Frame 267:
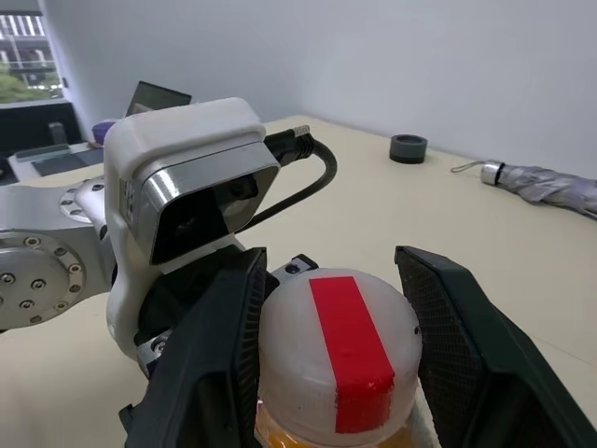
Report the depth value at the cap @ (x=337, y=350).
~7.5 cm
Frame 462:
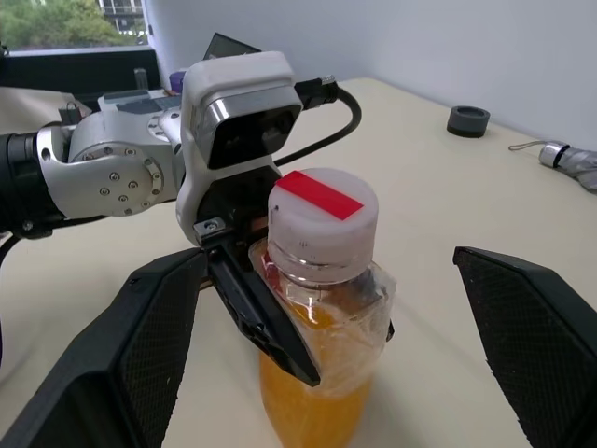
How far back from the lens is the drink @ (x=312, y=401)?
~17.6 cm
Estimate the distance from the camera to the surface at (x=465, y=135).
~63.6 cm
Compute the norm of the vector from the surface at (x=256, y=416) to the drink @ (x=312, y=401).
~7.5 cm
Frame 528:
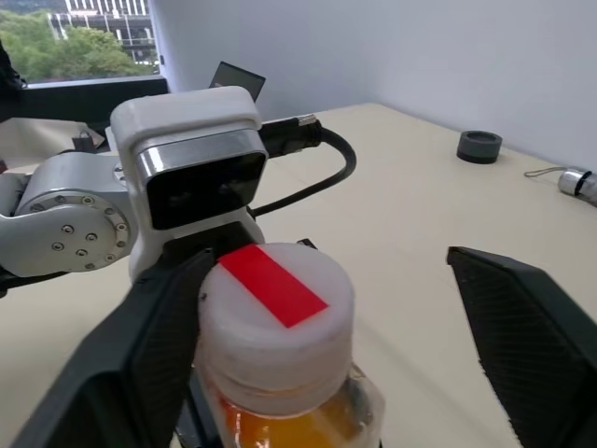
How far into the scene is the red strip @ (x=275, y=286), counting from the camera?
~9.6 cm
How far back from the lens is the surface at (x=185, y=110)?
~12.0 cm
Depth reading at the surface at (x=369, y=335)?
~29.6 cm
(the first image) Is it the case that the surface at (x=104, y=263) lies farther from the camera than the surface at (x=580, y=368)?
No
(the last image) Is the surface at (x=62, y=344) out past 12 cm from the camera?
Yes
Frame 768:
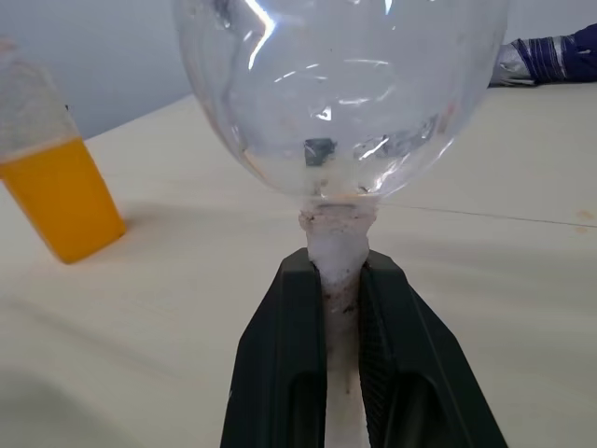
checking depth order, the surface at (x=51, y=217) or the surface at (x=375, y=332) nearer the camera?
The surface at (x=375, y=332)
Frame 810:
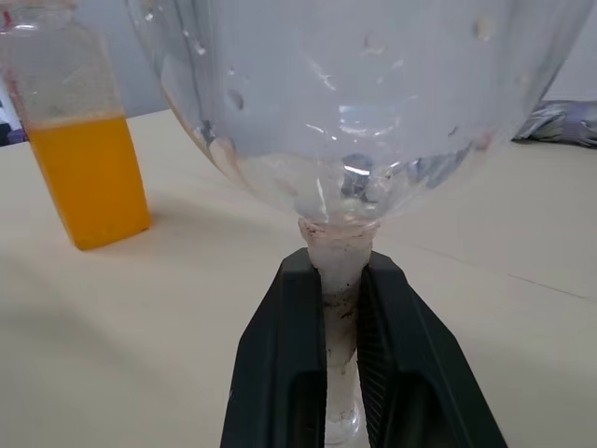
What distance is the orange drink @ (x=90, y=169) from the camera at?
~24.3 cm
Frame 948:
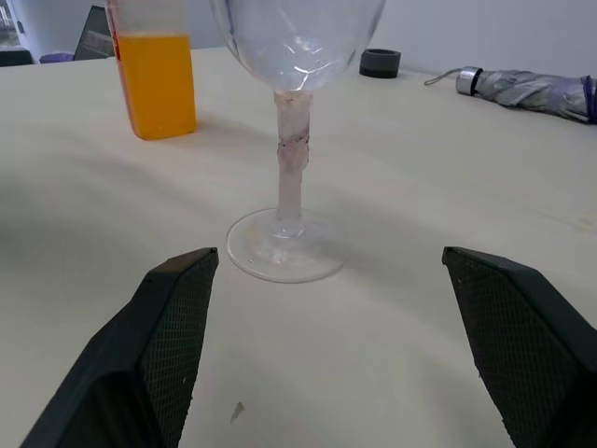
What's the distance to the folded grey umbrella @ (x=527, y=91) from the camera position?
~44.9 cm
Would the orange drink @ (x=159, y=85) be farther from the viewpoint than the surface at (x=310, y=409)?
Yes
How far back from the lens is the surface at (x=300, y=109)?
~15.3 cm
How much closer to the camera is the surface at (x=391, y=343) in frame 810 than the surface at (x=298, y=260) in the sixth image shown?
12.7 cm
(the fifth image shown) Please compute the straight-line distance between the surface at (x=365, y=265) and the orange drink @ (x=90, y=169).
~22.8 cm
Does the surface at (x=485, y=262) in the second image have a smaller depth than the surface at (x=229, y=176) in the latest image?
Yes
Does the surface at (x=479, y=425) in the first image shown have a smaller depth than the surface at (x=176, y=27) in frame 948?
Yes
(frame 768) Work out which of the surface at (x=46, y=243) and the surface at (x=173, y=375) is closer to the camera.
The surface at (x=173, y=375)
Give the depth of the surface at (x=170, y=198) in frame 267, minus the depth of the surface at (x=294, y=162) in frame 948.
-7.6 cm
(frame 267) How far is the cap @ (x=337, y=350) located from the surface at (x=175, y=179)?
~6.0 cm
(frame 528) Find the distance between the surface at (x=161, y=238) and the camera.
~14.4 cm
